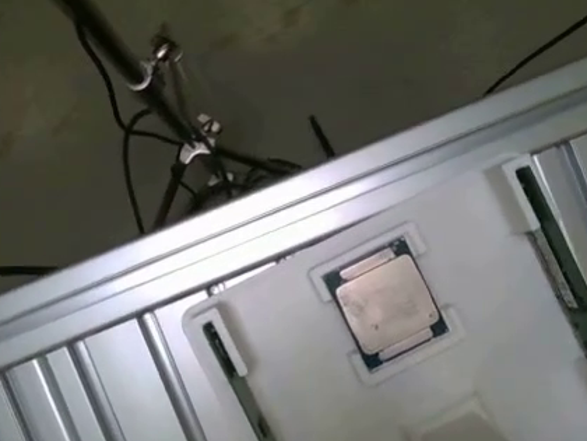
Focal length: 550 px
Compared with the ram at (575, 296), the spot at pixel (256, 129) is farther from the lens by 90.3 cm.
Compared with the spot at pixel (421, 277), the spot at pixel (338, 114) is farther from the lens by 90.1 cm.
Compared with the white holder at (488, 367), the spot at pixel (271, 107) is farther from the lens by 89.7 cm.
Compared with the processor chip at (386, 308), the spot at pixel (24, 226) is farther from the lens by 88.7 cm.
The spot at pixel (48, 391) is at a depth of 28.1 cm.
